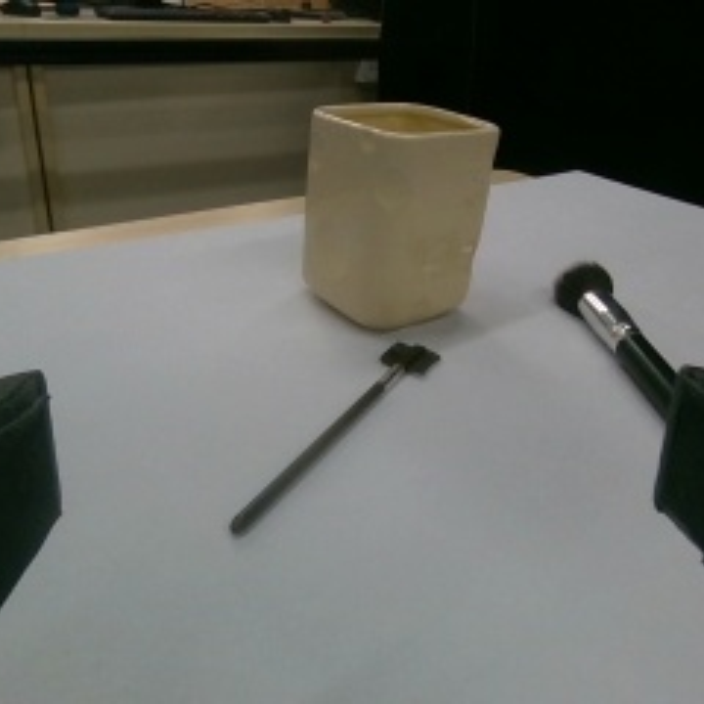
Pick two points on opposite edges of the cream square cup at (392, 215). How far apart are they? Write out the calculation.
Actual size: about 9.4 cm
Edges: (305, 210), (478, 220)
Size in pixels = sqrt((478 - 305)^2 + (220 - 210)^2) = 173 px
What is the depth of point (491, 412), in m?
0.30
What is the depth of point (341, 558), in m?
0.22
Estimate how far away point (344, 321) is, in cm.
36.8
